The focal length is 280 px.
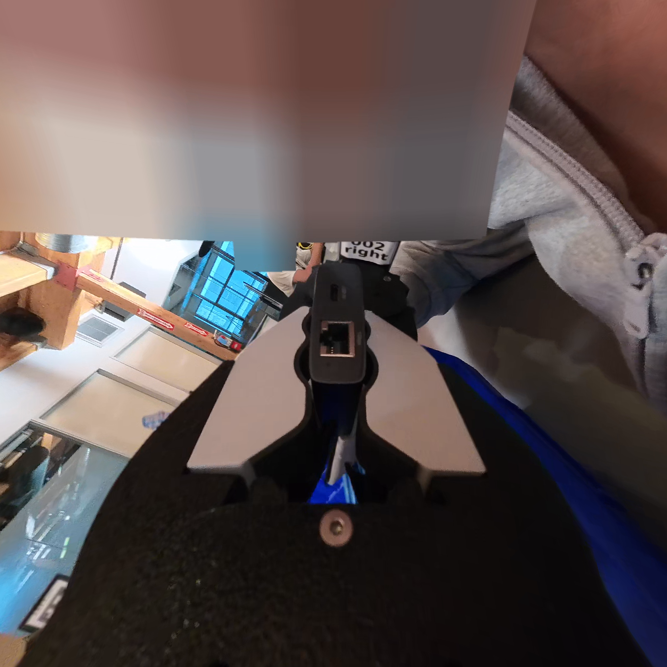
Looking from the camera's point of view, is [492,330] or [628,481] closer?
[628,481]

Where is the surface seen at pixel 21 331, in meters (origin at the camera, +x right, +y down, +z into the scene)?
(-3.738, -0.019, 3.348)

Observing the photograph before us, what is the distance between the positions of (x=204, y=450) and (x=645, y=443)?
239 millimetres

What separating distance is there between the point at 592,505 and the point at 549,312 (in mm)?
185

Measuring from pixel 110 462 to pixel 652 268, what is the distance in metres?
4.541

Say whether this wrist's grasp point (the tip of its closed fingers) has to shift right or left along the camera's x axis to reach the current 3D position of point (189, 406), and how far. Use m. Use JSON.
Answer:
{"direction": "left", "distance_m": 0.040}

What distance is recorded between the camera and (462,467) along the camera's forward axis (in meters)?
0.063

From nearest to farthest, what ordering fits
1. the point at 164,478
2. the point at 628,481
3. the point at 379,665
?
the point at 379,665, the point at 164,478, the point at 628,481

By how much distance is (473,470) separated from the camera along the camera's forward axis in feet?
0.206

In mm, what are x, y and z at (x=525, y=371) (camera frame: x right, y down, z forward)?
(174, 35, 254)

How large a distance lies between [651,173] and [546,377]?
172 millimetres

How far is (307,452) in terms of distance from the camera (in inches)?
3.03

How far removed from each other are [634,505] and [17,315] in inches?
200.21

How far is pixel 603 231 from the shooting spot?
0.108 metres

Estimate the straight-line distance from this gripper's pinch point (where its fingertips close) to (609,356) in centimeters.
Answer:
21.1

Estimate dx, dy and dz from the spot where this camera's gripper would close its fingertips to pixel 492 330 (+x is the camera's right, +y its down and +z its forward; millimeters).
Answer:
(178, 6, 170)

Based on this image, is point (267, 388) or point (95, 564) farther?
point (267, 388)

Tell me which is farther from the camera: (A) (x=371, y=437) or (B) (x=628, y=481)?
(B) (x=628, y=481)

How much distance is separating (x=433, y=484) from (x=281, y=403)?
0.042 meters

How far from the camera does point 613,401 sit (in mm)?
189

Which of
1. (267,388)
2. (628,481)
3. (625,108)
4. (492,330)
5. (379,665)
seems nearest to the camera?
(379,665)

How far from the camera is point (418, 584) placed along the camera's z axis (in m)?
0.043

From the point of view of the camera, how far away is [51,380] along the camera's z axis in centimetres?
354.1

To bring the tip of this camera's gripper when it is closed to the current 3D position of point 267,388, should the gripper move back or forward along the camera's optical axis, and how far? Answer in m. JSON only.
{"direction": "back", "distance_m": 0.061}

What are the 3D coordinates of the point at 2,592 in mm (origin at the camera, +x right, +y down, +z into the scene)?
(-2729, 2134, 2306)

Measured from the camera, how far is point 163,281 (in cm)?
482.2

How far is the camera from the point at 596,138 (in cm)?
11.5
